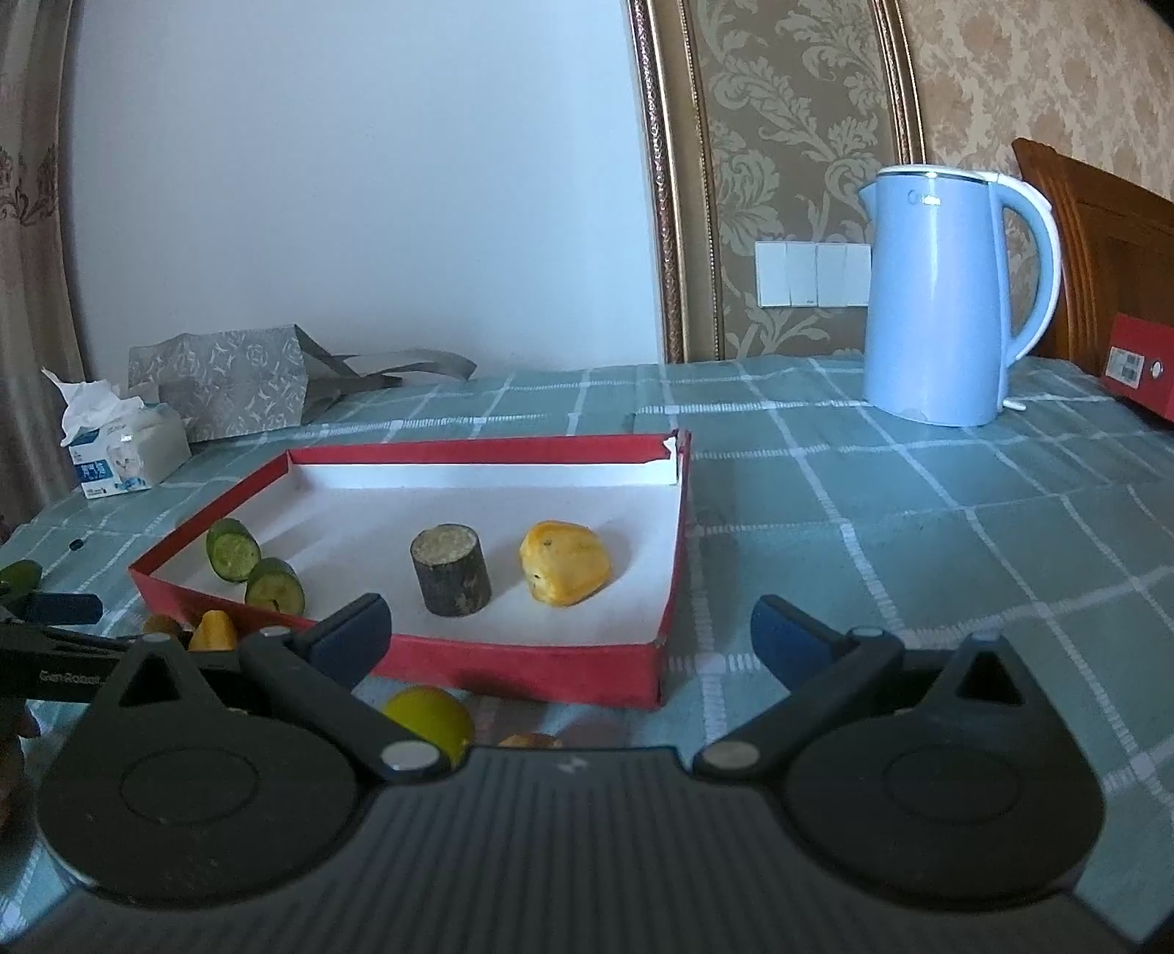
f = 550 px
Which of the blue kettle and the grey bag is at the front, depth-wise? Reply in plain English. The blue kettle is in front.
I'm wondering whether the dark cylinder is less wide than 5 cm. Yep.
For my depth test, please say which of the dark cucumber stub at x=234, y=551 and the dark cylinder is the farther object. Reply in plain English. I'd go with the dark cucumber stub.
